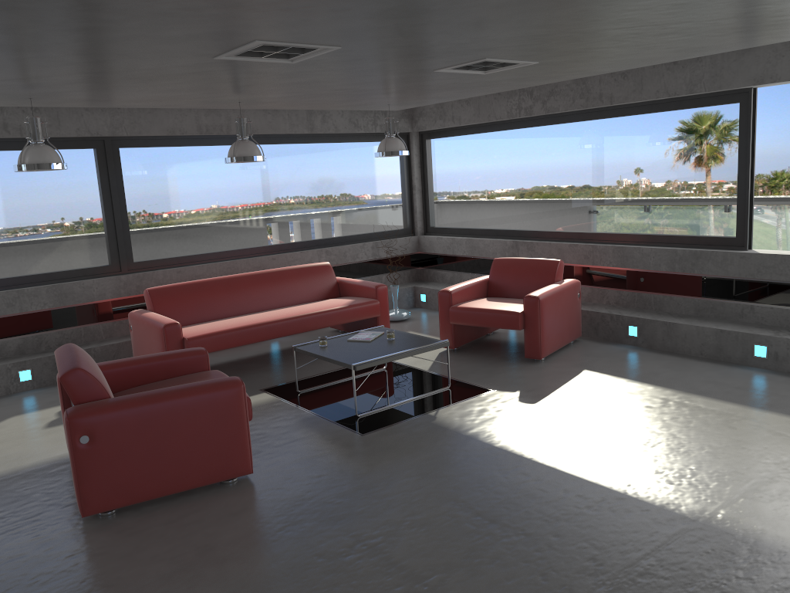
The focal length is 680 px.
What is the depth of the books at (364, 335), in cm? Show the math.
Opposite edges: (348, 338), (383, 334)
Real span: about 31.7 cm
Span in the image = sqrt((383 - 348)^2 + (338 - 334)^2) = 35 px
Depth = focal length * real span / span in the image = 680 * 31.7 / 35 = 615.9 cm
